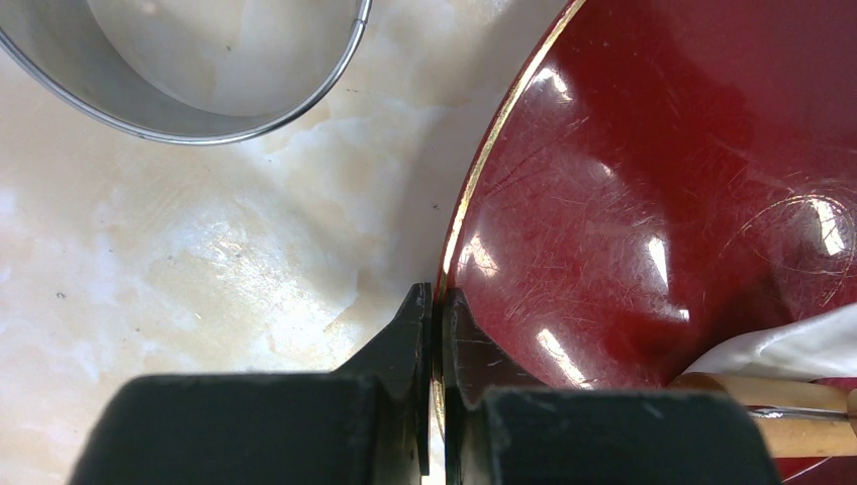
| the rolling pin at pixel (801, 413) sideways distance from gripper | 12.8 cm to the right |
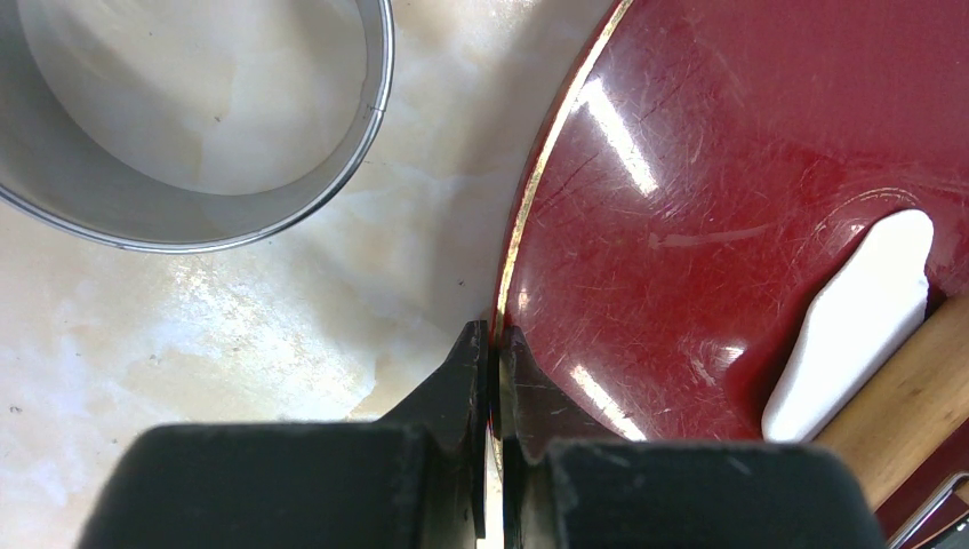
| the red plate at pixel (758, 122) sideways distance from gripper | 7.8 cm to the right |
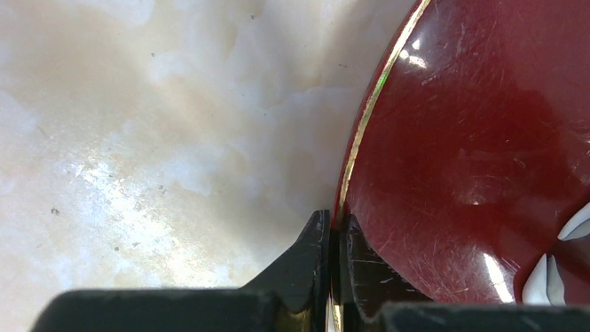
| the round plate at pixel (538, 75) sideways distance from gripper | 8.1 cm to the right |
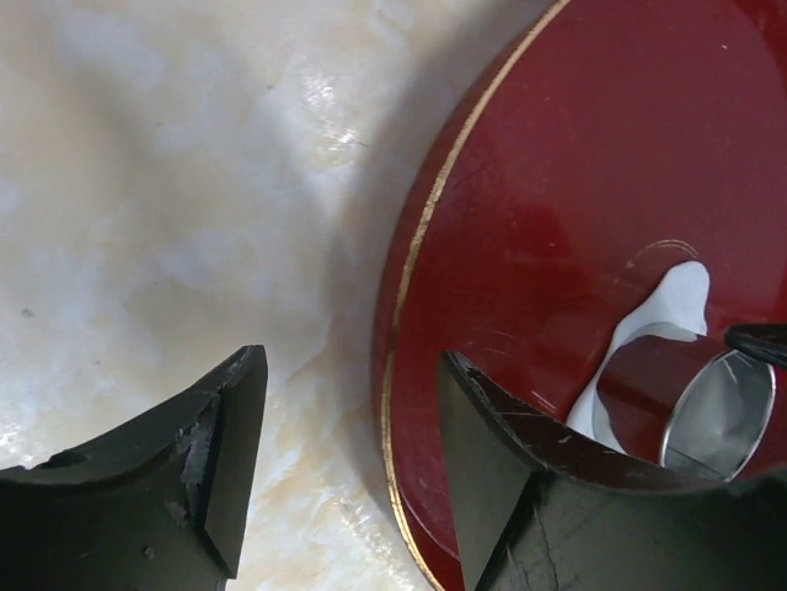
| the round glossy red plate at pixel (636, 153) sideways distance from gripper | 11.6 cm to the right |
